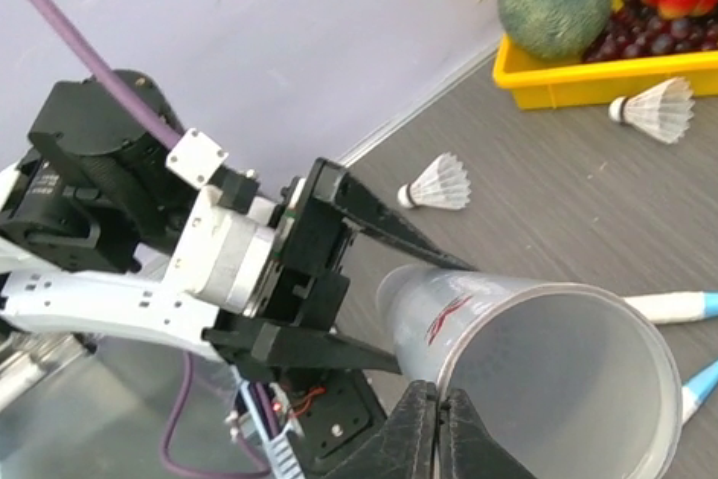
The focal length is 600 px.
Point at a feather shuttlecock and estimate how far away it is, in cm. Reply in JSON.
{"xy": [442, 188], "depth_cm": 65.7}
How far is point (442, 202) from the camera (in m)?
0.67
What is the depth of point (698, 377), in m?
0.49
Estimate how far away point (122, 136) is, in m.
0.29
